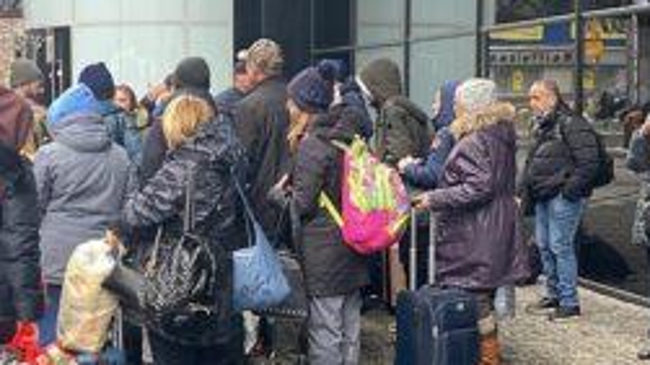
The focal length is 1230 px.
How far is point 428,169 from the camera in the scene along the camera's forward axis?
26.0ft

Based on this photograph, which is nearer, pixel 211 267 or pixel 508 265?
pixel 211 267

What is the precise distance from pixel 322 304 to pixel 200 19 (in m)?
14.8

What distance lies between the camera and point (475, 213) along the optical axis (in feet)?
22.7

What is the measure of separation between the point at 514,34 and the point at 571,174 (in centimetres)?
319

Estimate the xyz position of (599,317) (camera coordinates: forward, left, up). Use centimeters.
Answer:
(951, -206, -102)

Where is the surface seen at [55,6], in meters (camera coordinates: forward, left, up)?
(20.92, 4.66, 3.05)

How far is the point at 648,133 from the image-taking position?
26.5ft

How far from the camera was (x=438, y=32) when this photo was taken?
13691 millimetres

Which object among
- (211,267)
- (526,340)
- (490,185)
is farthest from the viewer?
(526,340)

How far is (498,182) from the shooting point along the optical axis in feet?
22.5

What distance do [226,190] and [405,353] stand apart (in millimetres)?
2070

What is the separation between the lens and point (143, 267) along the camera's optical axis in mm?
5231

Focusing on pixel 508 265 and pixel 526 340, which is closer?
pixel 508 265

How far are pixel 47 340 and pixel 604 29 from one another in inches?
250

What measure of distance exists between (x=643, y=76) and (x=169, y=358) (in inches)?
231

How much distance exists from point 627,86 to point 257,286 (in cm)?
559

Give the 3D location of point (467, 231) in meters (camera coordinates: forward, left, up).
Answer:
(6.90, -0.78, -0.27)

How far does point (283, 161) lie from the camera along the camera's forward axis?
6.85 meters

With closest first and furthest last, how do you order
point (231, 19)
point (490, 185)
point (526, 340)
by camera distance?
1. point (490, 185)
2. point (526, 340)
3. point (231, 19)

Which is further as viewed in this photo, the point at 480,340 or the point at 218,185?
the point at 480,340

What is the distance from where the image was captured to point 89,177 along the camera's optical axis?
5.96 meters

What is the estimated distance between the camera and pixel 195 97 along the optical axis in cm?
538
